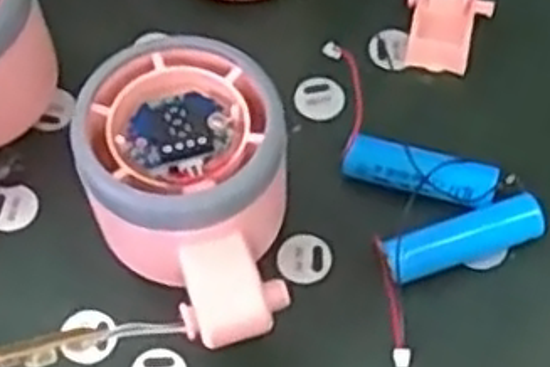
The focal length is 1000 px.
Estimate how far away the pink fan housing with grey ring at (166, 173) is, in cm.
28.9
